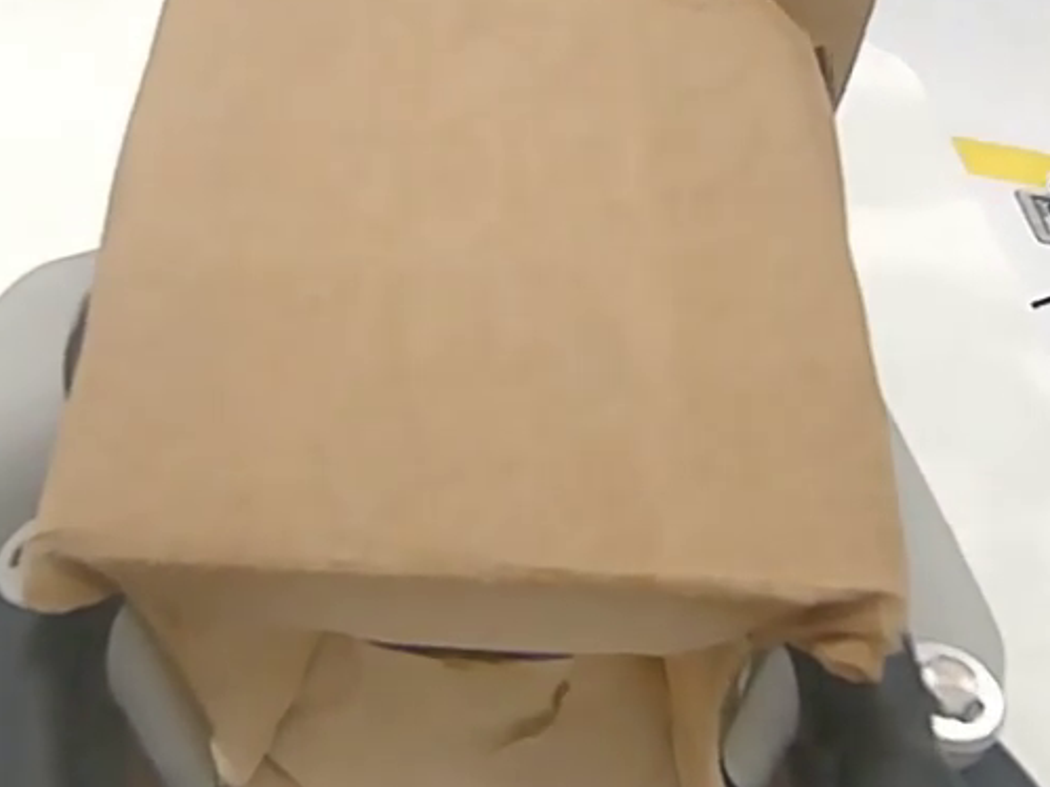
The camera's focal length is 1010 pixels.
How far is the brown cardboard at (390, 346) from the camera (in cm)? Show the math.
True size ~ 7.0 cm
Edges: (84, 342), (867, 354)
Size in pixels = sqrt((867 - 84)**2 + (354 - 342)**2) = 783 px
Distance = focal length * true size / size in pixels = 1010 * 7.0 / 783 = 9.0 cm
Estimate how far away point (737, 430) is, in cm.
8.5
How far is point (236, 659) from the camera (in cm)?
10.0
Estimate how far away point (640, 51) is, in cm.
11.0
